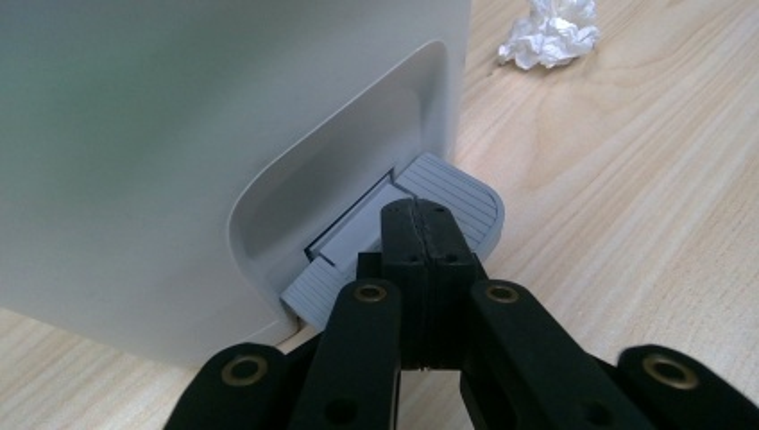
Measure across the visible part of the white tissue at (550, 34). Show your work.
Real size ≈ 4.2 cm
Edge pixels: (511, 34), (598, 34)
Apparent size = 598 − 511 = 87 px
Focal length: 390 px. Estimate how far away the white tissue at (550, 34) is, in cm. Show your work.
Distance from the camera = focal length × real size ÷ apparent size = 390 × 4.2 ÷ 87 = 18.8 cm
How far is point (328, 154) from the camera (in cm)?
9.7
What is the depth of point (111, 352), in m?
0.14
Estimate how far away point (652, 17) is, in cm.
21.1
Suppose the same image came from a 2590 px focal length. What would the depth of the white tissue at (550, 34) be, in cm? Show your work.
Distance from the camera = focal length × real size ÷ apparent size = 2590 × 4.2 ÷ 87 = 125.0 cm
